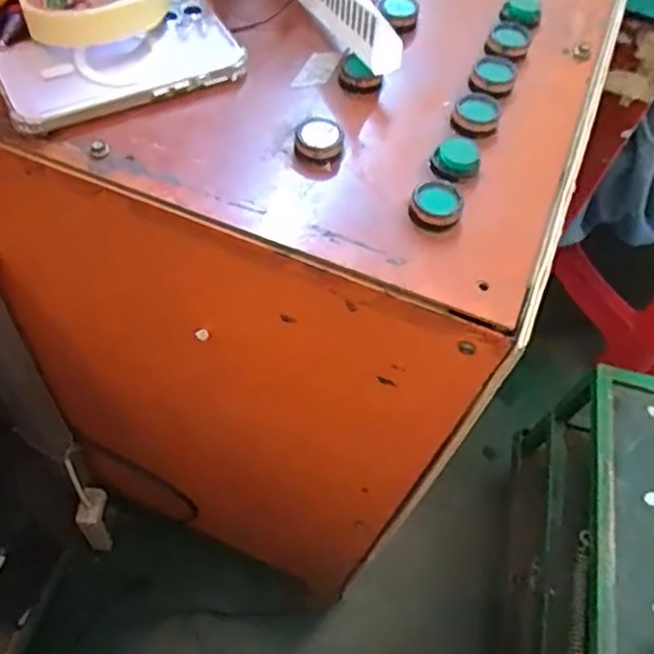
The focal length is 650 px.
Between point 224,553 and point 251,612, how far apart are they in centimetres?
9.7

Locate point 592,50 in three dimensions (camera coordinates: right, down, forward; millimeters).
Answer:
(186, -196, 489)

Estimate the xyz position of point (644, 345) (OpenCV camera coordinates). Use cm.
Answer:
(57.0, 3.5, 125.0)

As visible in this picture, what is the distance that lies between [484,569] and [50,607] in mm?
692

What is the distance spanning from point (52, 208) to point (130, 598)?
2.521ft

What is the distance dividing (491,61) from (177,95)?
8.29 inches

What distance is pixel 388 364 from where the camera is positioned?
0.41m

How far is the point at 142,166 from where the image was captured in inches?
15.11

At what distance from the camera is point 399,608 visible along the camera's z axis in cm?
110.6

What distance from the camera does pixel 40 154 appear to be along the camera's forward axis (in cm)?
37.9

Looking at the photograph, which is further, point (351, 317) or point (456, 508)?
point (456, 508)

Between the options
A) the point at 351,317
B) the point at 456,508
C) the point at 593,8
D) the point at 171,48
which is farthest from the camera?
the point at 456,508

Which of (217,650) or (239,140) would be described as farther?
(217,650)

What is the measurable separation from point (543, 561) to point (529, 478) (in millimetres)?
239

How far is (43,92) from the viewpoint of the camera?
390mm

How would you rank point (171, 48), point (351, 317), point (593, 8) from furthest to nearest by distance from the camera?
point (593, 8)
point (171, 48)
point (351, 317)

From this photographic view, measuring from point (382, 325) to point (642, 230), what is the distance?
2.732ft

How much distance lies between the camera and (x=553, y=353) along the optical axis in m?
1.31

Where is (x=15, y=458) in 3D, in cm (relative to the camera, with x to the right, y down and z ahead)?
(-37.0, 15.6, 74.0)

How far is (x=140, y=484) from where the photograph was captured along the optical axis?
876 mm

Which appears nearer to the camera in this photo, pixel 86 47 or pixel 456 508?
pixel 86 47

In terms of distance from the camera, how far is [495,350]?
361 mm

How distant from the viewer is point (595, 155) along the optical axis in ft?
2.99
